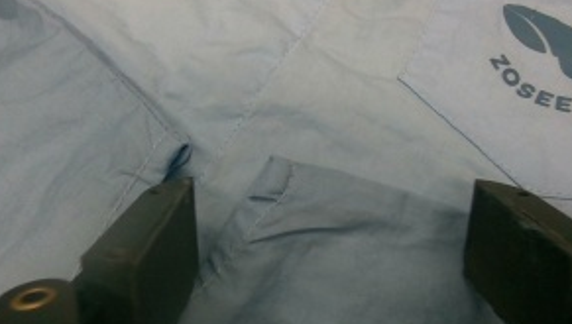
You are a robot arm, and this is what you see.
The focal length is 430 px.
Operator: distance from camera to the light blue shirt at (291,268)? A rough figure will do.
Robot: ~99 millimetres
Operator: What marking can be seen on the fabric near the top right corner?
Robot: There is a dark leaf-like logo with lettering below it that appears to read "ZOSEE" before the edge of the photo cuts it off.
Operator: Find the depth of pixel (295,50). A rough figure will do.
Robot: ~124 millimetres
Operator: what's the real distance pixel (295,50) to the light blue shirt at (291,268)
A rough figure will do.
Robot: ~62 millimetres
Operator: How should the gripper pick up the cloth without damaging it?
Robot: It should gently pinch a raised fold and lift slowly, so the fabric doesn't snag or strain at the stitching.
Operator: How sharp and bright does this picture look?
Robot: It looks rather soft and slightly grainy, with muted lighting that is dimmer toward the bottom.
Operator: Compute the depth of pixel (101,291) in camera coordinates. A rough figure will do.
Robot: ~60 millimetres
